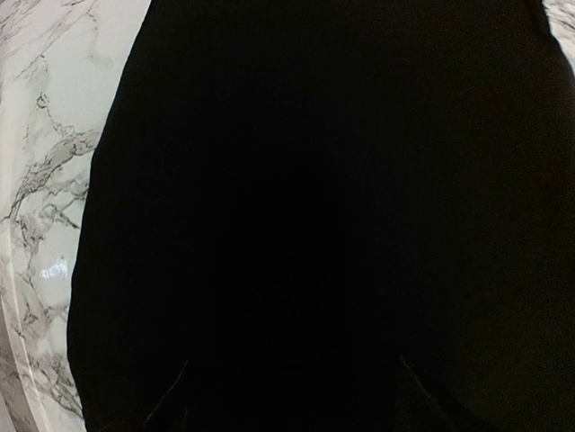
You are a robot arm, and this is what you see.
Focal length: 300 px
(1) Depth comparison between the spot at (66, 343) and the spot at (194, 396): which is farther?
Solution: the spot at (66, 343)
(2) So how far away from us is the spot at (202, 315) in this picture? A rough figure will do.
Solution: 11 cm
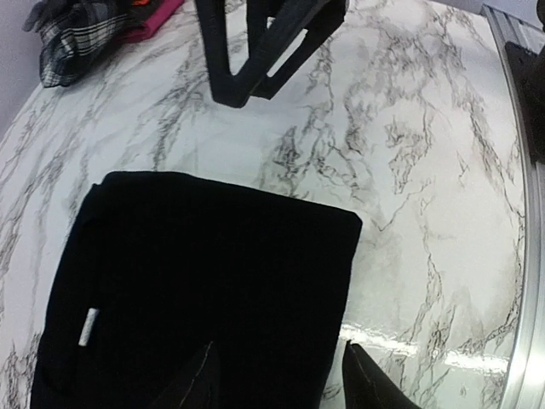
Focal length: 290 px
(3) Depth comparison between the spot at (328, 354) and the spot at (304, 175): which is farther?
Solution: the spot at (304, 175)
(4) So how far away from us is the spot at (211, 144) in this picture? A rough figure will do.
Solution: 24 cm
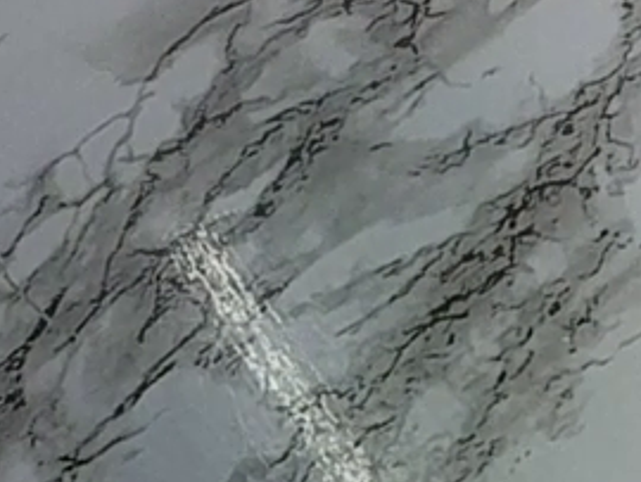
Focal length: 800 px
(5) Depth comparison between the spot at (478, 392) and the spot at (212, 1): which is farther?
Solution: the spot at (212, 1)
(6) So how far away from us is the spot at (207, 314) in this picture? A rough figure will do.
Solution: 17 cm
